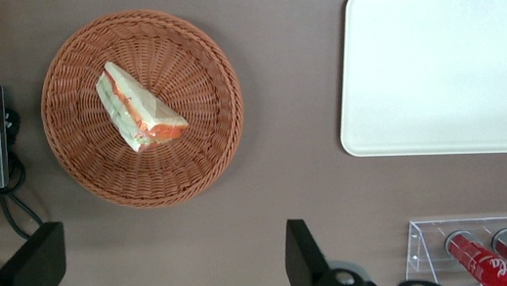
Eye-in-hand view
How far is the basket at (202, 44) in front of your fingers, counting only the gripper's forward direction in cm?
around 38.5 cm

In the gripper frame, how far must I translate up or down so I'm aligned with the basket in cm?
6.5 cm up

